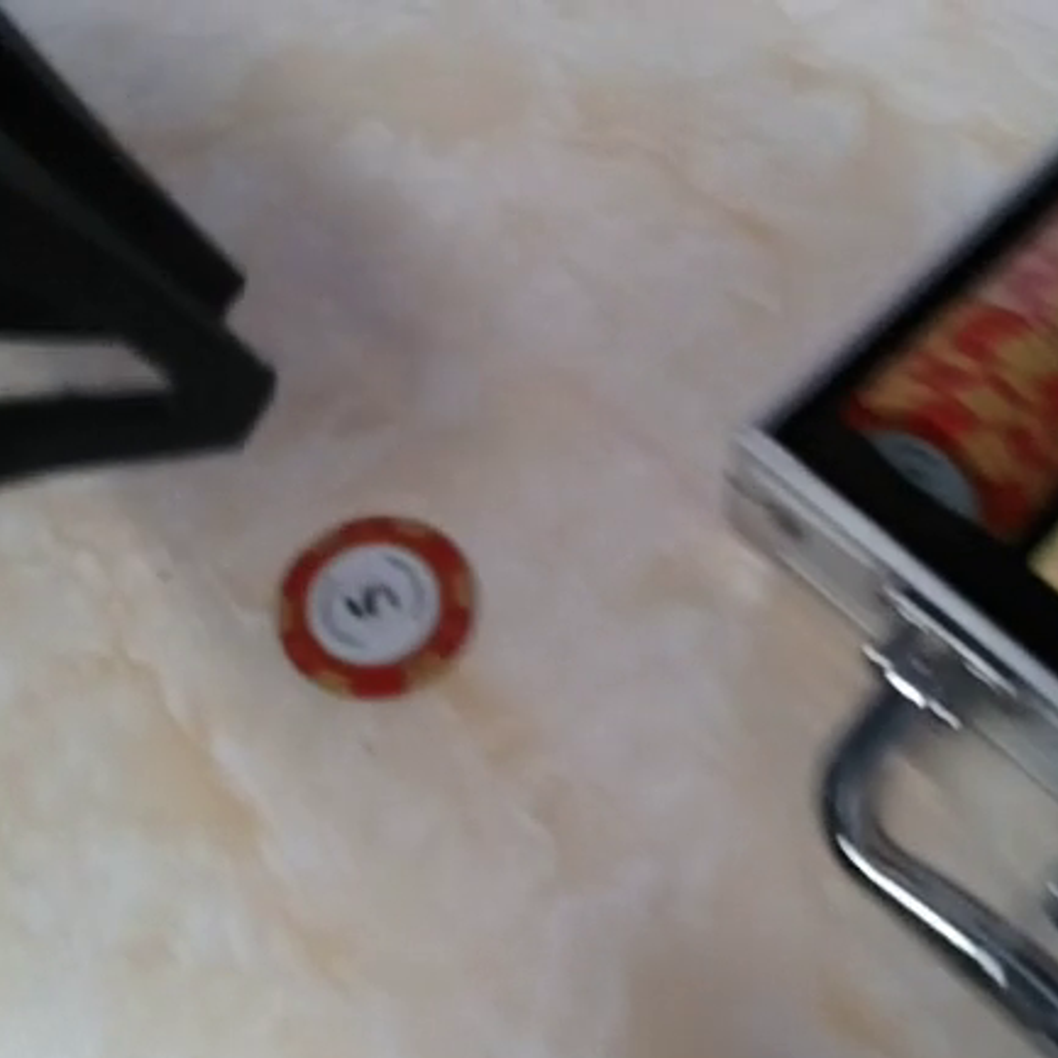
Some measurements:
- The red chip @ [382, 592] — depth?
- 9.9 inches.
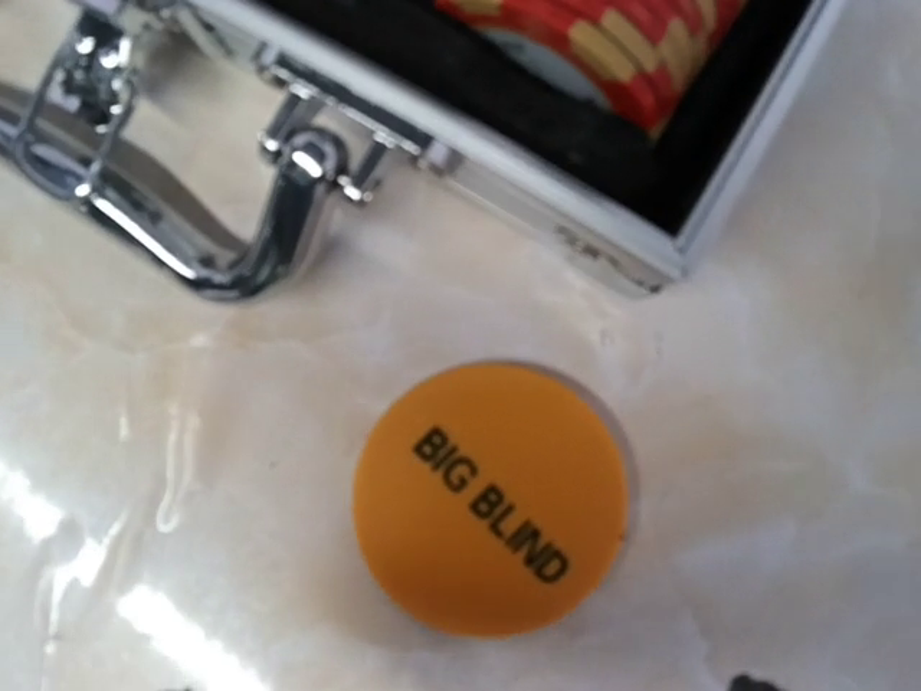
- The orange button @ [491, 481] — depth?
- 5.0 inches.
